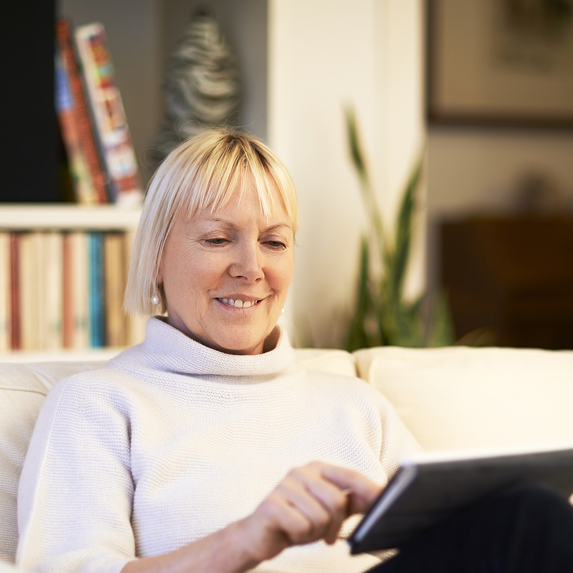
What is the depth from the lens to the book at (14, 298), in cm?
231.6
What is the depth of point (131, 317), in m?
2.434
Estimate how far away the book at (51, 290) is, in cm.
234.8
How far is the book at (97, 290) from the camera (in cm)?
239.1
